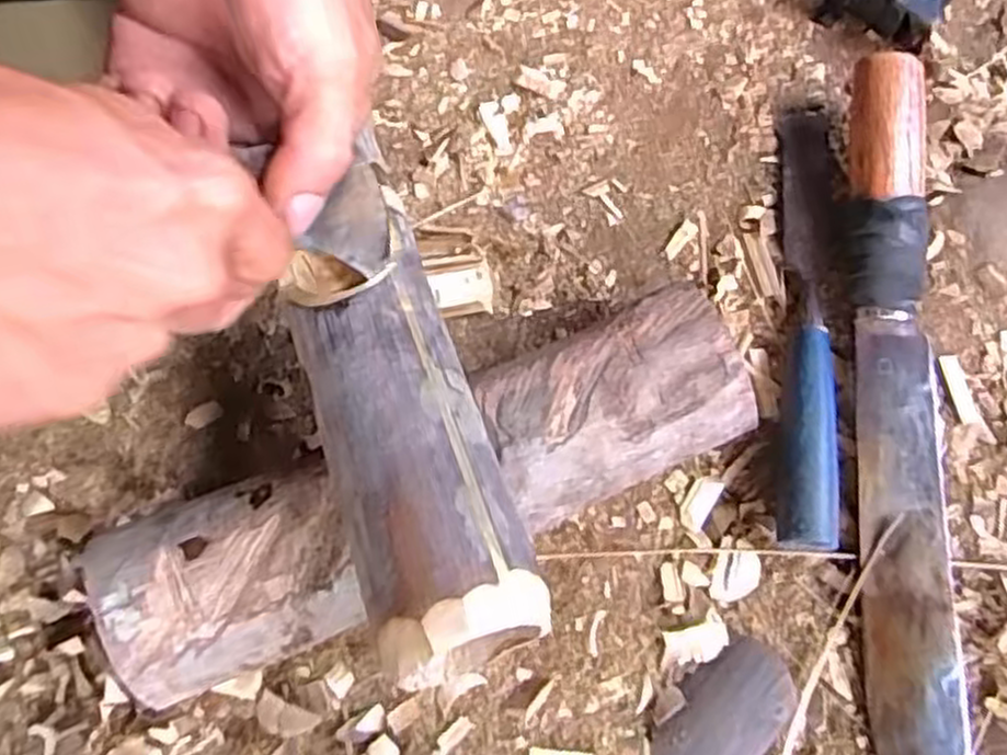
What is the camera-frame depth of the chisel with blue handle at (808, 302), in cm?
41.5
